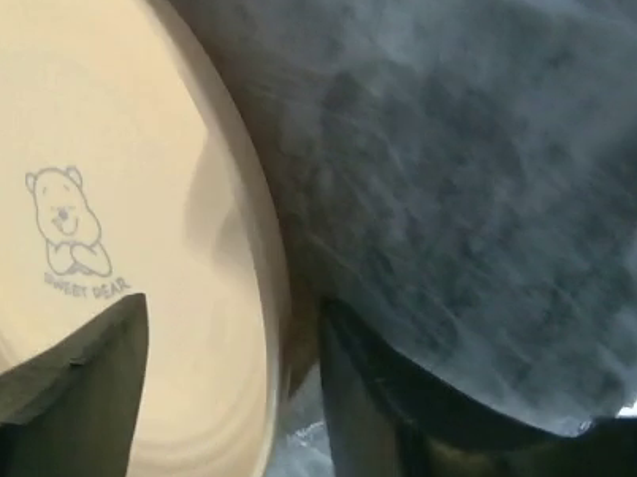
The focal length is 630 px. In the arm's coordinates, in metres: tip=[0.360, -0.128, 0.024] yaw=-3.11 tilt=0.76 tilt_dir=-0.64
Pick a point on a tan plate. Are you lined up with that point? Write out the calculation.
Tan plate: at (45, 151)
Where the gripper would land if lowered straight down: (257, 294)
Gap right in the image ≈ -0.079 m
Gap up in the image ≈ 0.023 m
Image right, in the arm's axes = (cos(yaw), sin(yaw)) = (cos(-3.11), sin(-3.11)) = (-1.000, -0.032)
Image up, in the arm's axes = (-sin(yaw), cos(yaw)) = (0.032, -1.000)
Move = gap right × image right + gap up × image up = -0.079 × (-1.000, -0.032) + 0.023 × (0.032, -1.000) = (0.080, -0.020) m
New position = tip + move = (0.360, -0.128) + (0.080, -0.020) = (0.440, -0.148) m
Length of the move = √(0.080² + (-0.020)²) = 0.082 m
Lined up (within 0.02 m)? 0.082 ≥ 0.02, so no
